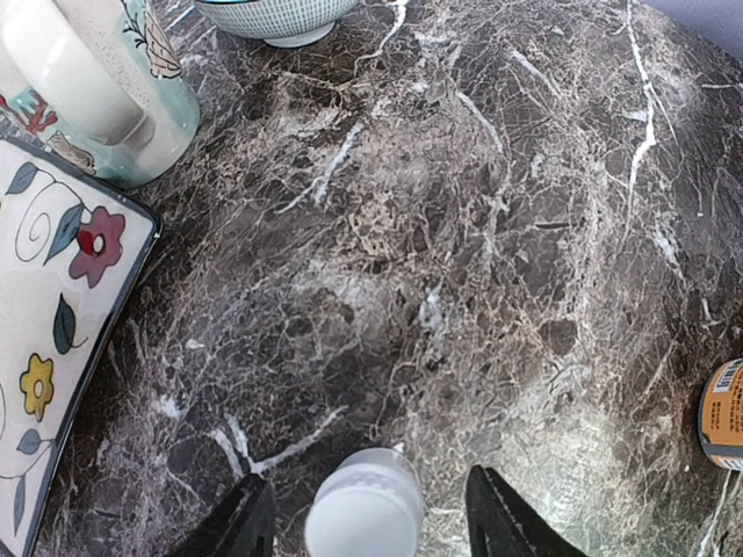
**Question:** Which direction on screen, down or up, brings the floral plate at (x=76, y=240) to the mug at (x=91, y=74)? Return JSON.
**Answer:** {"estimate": "up"}

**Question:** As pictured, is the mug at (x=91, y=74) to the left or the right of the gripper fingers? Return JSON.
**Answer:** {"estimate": "left"}

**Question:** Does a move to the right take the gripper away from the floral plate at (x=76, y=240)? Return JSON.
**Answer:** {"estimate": true}

